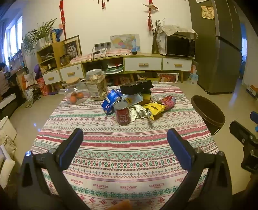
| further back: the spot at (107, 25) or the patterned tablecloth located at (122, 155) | The spot at (107, 25). |
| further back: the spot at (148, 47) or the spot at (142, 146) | The spot at (148, 47). |
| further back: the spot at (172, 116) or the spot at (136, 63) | The spot at (136, 63). |
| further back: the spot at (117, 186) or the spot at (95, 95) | The spot at (95, 95). |
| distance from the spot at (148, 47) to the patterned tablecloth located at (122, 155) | 55 inches. |
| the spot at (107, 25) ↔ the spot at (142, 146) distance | 57 inches. |
